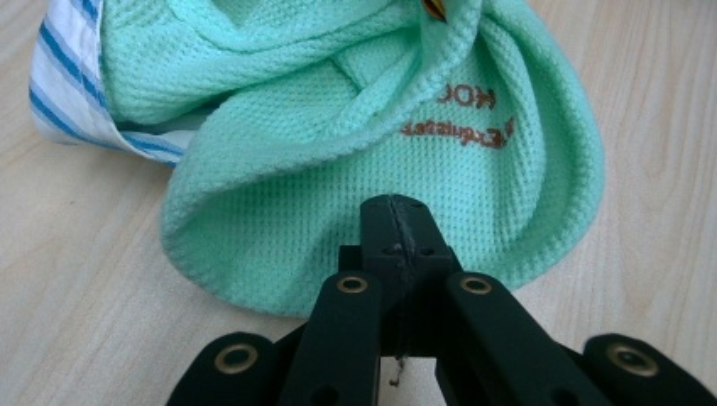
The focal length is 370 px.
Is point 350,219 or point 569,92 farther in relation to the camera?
point 569,92

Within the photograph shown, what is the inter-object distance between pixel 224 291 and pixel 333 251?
2.9 cm

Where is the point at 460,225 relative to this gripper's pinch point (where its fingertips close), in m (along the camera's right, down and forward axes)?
(0.018, -0.001, -0.013)

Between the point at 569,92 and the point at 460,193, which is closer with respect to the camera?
the point at 460,193

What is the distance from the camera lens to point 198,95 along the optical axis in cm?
9.3

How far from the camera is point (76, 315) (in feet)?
0.33

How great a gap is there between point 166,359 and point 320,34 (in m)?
0.10

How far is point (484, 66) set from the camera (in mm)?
130

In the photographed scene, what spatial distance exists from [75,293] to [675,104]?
223mm

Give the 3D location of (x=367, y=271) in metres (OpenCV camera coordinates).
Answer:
(0.002, 0.014, 0.075)

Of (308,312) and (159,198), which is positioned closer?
(308,312)

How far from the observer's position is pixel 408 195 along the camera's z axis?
0.10m

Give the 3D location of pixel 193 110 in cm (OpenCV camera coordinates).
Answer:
(-4.4, -2.5, 9.8)

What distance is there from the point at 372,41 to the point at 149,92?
7.1 cm

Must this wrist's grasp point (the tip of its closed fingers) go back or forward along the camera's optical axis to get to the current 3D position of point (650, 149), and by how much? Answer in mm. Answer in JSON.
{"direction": "forward", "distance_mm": 26}

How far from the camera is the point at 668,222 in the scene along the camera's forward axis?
0.425 feet

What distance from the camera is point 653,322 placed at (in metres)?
0.12

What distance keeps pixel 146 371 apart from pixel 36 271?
43 mm

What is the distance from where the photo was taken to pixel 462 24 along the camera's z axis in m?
0.09

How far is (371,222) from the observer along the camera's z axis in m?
0.09

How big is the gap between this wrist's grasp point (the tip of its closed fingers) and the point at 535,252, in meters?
0.05

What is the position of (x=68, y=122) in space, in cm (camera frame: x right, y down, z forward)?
(-7.6, -2.1, 9.6)

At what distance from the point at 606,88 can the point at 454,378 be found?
0.14 metres

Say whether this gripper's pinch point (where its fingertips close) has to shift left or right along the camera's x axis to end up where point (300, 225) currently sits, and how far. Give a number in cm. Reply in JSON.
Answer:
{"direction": "left", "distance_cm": 2.5}

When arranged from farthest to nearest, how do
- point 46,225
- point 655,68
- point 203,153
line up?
point 655,68
point 46,225
point 203,153

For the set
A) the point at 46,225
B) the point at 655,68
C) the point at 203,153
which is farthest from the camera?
the point at 655,68

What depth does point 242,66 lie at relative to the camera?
9.6cm
